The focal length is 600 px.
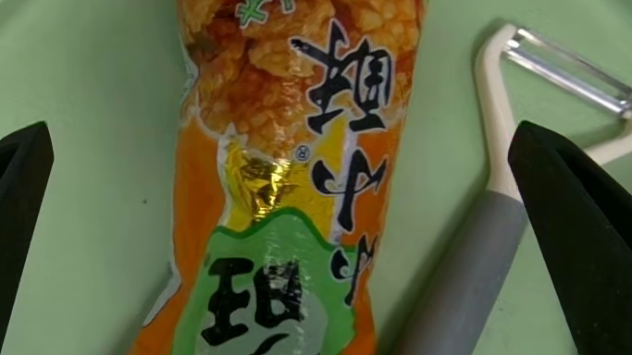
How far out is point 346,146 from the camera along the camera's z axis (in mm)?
168

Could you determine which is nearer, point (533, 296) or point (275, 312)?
point (275, 312)

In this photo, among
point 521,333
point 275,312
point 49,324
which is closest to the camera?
point 275,312

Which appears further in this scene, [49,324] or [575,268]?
[49,324]

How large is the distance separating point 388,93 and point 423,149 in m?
0.063

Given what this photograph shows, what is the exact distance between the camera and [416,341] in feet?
0.702

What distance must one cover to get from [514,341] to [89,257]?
161 mm

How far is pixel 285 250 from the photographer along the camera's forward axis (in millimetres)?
163

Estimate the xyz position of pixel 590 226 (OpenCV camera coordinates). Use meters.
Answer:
(0.040, 0.007, 0.096)

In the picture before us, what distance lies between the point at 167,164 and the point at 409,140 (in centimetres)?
9.1

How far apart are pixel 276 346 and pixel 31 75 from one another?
0.442ft

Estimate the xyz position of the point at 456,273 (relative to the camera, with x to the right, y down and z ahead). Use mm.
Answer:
(47, 33, 218)

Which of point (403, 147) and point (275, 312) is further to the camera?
point (403, 147)

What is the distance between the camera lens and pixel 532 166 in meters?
0.116

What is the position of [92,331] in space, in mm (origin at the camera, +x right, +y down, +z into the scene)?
(-83, 57, 214)

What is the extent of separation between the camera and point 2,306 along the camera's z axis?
8.7 centimetres

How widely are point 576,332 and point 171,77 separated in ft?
0.537

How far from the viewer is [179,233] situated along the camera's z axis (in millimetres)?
188

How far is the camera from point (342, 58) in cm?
16.5

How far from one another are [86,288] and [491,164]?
15.7cm

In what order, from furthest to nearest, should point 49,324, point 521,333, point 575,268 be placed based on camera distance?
1. point 521,333
2. point 49,324
3. point 575,268

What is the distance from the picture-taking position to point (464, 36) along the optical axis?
0.236 metres

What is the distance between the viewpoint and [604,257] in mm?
93
